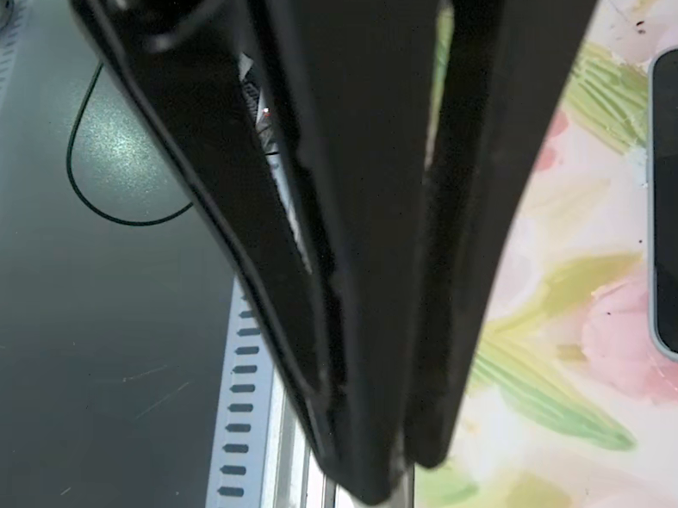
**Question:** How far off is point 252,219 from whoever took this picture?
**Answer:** 8.5 cm

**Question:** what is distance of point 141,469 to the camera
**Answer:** 39.1 cm

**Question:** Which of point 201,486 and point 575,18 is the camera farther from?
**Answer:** point 201,486

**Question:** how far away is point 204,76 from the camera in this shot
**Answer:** 8.8 cm

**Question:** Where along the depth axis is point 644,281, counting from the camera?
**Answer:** 27.6 cm

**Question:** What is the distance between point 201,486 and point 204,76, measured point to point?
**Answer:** 32.6 cm

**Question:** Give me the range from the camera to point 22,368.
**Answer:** 47.8 cm

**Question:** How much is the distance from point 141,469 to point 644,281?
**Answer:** 32.3 cm

